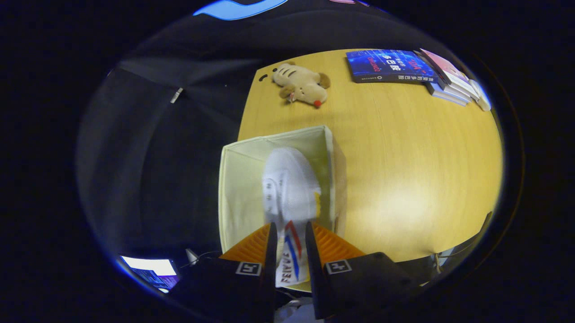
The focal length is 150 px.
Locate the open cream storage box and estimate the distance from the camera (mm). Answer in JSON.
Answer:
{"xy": [233, 188], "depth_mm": 268}

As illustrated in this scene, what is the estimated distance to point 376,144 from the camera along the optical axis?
291 mm

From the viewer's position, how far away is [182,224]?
1.904 ft

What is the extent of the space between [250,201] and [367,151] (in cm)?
28.8

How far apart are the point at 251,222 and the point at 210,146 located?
645 mm

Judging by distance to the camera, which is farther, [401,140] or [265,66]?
[265,66]

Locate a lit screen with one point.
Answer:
[150, 269]

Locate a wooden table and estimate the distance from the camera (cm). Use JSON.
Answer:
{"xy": [404, 179], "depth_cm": 24.8}

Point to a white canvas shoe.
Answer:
[289, 188]

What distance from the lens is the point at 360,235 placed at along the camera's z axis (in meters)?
0.27

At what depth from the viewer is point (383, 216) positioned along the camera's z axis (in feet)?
0.83

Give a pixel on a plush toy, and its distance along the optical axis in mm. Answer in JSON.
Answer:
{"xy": [302, 84], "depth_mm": 342}

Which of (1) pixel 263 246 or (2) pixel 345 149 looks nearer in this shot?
(1) pixel 263 246

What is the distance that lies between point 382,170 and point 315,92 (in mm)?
275

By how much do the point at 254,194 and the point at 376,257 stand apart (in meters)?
0.29

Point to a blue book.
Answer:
(388,66)

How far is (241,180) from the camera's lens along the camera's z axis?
0.29 metres

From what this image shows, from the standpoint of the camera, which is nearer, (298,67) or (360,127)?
(360,127)

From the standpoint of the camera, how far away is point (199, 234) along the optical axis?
25.55 inches

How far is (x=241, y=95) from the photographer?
2.644 ft

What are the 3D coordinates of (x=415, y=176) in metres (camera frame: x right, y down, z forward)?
(0.269, 0.022, 0.235)

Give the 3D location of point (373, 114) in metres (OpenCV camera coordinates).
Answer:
(0.201, -0.149, 0.303)

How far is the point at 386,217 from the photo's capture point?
0.822ft
